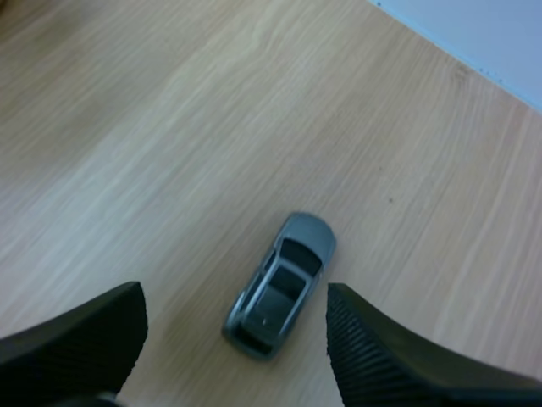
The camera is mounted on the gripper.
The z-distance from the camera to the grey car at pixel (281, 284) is 13.4 cm.
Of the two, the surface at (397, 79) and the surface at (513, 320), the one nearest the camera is the surface at (513, 320).
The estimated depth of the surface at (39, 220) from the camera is 14.9 cm.
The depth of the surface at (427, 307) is 16.3 cm.
